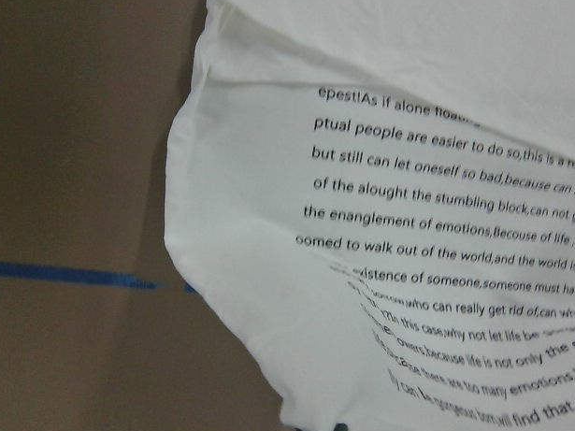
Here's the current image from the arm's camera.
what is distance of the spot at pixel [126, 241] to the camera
About 31.4 centimeters
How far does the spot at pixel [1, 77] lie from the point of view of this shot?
About 29.0 centimeters
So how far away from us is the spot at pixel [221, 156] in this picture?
About 31.5 centimeters
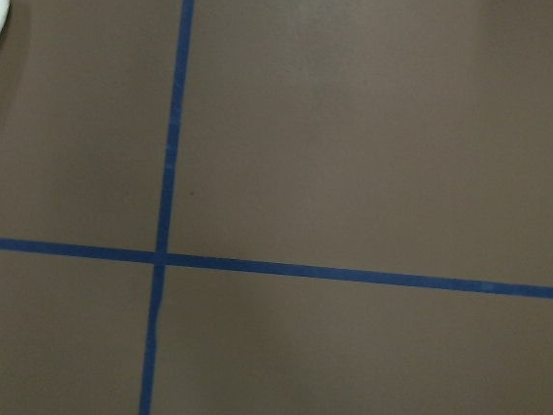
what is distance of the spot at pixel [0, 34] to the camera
About 37.0 centimeters
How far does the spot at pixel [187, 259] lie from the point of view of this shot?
About 38.0 centimeters
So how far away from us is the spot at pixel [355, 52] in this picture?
About 37.6 centimeters
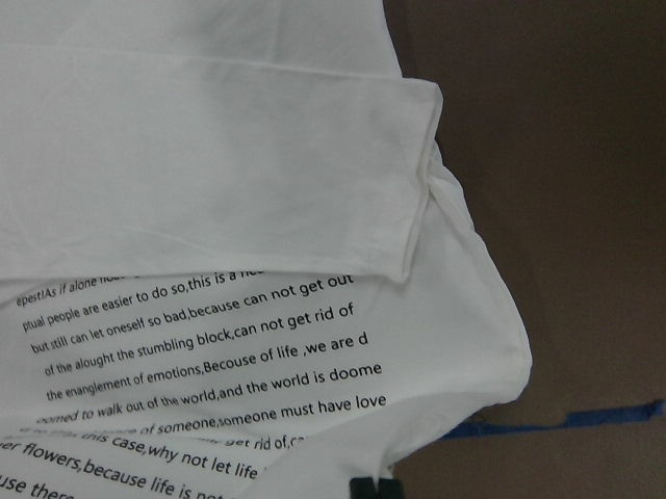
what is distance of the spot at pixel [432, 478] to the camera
About 34.0 centimeters
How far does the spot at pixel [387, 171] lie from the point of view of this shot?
About 31.6 centimeters
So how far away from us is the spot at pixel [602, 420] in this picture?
About 30.6 centimeters
